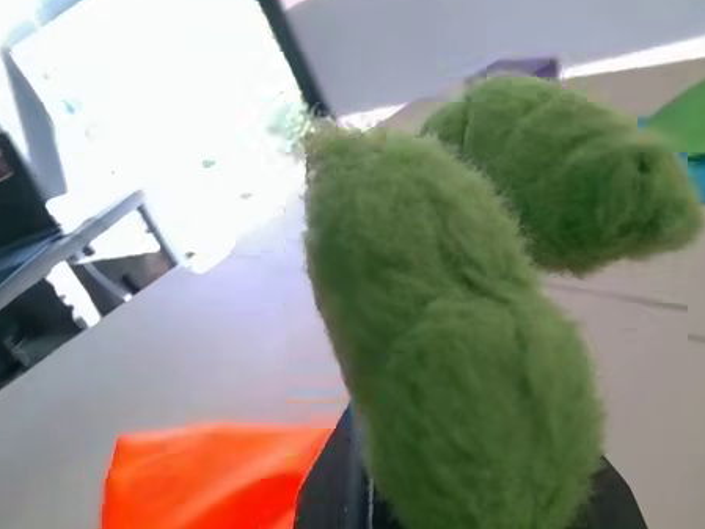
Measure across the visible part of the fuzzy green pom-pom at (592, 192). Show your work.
Actual span ~ 2.9 cm
Endpoints: (493, 78), (647, 256)
Span in pixels = sqrt((647 - 493)**2 + (256 - 78)**2) = 235 px
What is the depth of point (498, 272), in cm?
6.0
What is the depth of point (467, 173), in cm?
6.5
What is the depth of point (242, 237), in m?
0.734
